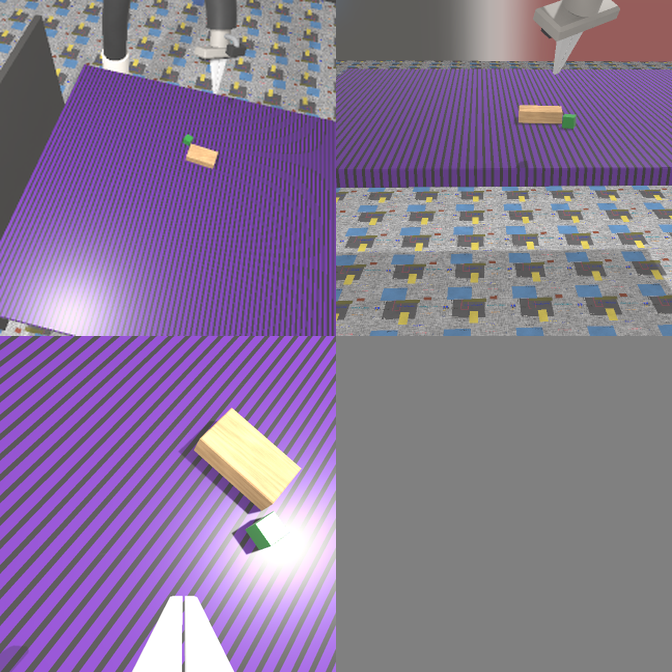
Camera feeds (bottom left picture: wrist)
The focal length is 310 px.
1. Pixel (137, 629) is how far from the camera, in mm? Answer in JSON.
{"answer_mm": 234}
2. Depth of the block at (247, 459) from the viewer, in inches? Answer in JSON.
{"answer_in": 10.4}
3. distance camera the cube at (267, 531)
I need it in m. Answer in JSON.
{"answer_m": 0.251}
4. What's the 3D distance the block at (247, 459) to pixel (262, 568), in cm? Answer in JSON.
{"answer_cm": 9.3}
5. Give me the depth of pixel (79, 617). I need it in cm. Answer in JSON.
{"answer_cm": 23.1}
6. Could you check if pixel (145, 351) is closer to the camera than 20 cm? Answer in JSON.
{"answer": false}
